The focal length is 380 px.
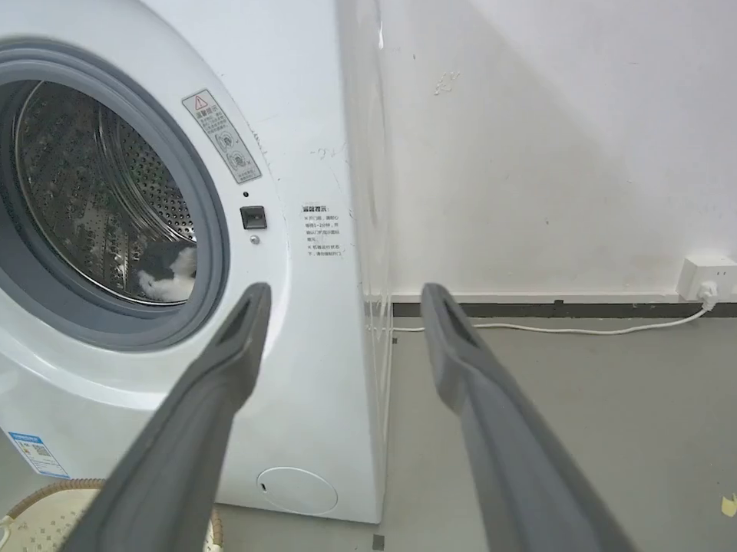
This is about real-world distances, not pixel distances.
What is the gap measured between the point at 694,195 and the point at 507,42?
0.49m

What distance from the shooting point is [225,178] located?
0.33 meters

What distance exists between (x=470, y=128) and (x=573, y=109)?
0.19m

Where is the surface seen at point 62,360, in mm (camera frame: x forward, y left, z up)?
(472, 416, -116)

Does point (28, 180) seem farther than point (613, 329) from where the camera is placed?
No

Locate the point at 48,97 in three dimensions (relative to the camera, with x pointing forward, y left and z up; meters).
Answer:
(0.391, 0.368, 0.207)

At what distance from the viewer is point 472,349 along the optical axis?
94mm

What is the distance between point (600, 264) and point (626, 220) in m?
0.11

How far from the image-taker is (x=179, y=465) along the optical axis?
5.9cm

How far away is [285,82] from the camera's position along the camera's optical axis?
10.47 inches

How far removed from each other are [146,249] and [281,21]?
0.42 meters

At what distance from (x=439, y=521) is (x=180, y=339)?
453 millimetres

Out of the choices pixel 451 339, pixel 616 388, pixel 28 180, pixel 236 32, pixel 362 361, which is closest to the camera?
pixel 451 339

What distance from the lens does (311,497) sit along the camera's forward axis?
516 millimetres

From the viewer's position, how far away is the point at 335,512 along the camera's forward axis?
529 mm

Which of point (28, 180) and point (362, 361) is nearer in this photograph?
point (362, 361)

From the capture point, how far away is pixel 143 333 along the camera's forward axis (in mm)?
431

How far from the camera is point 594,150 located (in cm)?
76.6

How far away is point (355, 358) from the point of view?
15.00 inches

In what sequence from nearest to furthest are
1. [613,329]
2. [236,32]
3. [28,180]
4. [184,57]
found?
1. [236,32]
2. [184,57]
3. [28,180]
4. [613,329]

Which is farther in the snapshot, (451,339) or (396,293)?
(396,293)

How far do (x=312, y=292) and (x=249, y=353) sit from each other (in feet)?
0.87

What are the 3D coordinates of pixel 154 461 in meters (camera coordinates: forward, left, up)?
(0.059, 0.035, -0.031)
